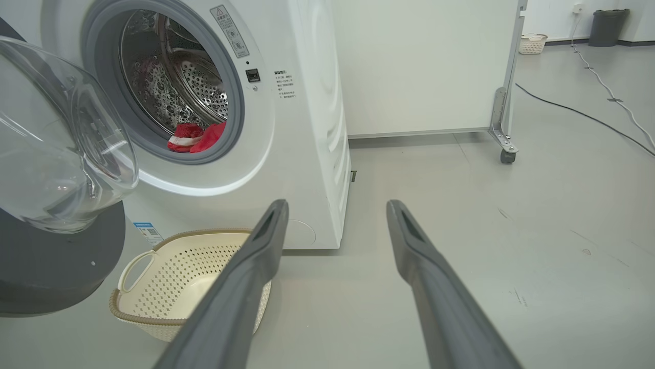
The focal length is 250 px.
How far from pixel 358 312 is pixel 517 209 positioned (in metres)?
0.52

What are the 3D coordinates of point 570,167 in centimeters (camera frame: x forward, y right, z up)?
(76.8, 77.8, 11.4)

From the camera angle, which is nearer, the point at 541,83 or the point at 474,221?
the point at 474,221

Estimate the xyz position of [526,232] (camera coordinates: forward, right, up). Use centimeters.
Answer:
(59.4, 48.3, -7.2)

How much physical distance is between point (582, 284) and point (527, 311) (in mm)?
138

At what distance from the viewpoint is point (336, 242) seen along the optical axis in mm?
628

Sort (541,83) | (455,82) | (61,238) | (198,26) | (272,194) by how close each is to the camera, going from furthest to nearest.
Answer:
(541,83)
(455,82)
(272,194)
(198,26)
(61,238)

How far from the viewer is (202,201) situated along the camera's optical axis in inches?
23.64

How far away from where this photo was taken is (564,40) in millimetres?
2141

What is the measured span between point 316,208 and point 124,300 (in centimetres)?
42.7

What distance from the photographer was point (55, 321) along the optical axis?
2.060ft

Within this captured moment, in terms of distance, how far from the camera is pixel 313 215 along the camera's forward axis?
586 millimetres

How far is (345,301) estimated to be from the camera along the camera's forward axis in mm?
541

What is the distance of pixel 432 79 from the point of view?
2.985ft

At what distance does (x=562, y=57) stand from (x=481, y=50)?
5.771 ft

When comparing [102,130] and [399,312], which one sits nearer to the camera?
[102,130]

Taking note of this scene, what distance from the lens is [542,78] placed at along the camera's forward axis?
1.52 m

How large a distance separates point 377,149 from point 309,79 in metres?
0.72

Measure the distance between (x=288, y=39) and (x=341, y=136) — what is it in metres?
0.38

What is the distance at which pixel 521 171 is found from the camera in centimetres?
79.8

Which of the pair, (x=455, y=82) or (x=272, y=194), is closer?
(x=272, y=194)

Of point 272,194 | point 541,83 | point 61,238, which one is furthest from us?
point 541,83

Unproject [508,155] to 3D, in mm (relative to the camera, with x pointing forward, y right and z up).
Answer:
(834, 614, 162)
